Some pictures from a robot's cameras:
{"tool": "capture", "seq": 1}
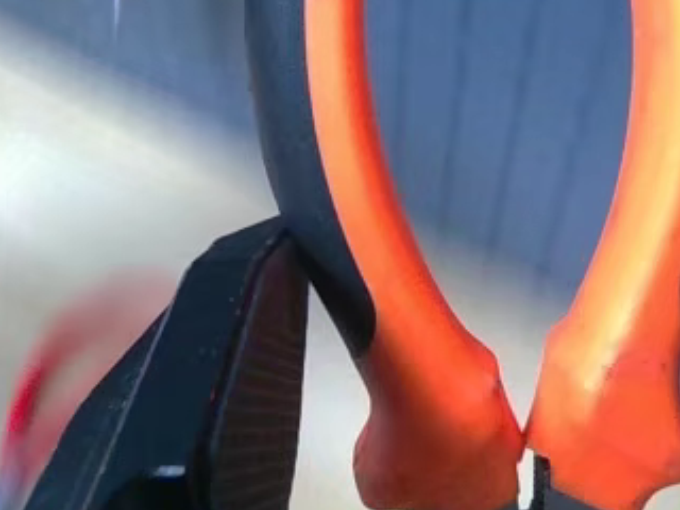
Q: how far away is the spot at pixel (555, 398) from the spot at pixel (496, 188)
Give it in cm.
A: 23.9
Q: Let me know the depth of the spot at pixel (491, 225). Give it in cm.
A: 33.6
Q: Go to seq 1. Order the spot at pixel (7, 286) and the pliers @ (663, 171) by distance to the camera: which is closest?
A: pliers @ (663, 171)
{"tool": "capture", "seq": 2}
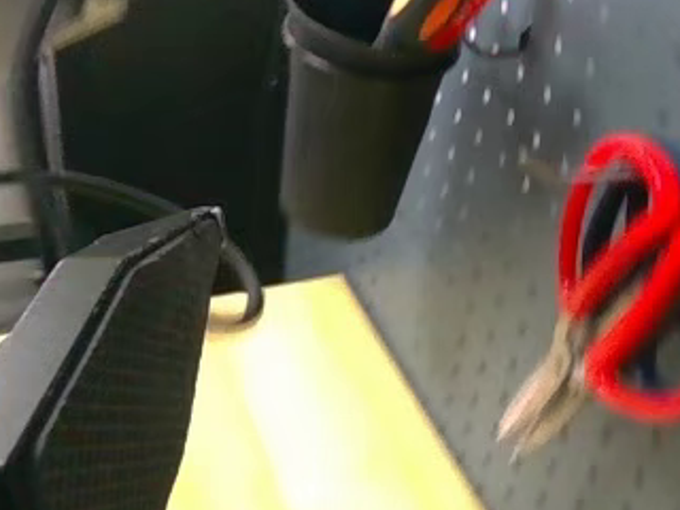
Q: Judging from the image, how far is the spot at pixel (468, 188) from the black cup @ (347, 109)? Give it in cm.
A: 10.8
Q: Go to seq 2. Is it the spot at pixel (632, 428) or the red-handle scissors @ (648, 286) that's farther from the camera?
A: spot at pixel (632, 428)
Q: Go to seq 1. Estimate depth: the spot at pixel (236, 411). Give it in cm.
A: 7.3
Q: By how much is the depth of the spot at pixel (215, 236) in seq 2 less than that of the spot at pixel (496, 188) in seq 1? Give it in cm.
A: 21.2
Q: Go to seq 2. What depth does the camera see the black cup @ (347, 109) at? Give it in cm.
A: 37.2
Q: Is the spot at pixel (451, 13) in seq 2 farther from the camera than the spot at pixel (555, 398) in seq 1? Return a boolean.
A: true
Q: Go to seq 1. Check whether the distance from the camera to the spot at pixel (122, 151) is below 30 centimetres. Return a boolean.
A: false
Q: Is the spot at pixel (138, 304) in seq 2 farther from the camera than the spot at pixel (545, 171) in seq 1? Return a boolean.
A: false
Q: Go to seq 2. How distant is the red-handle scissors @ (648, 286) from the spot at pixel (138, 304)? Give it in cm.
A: 21.7
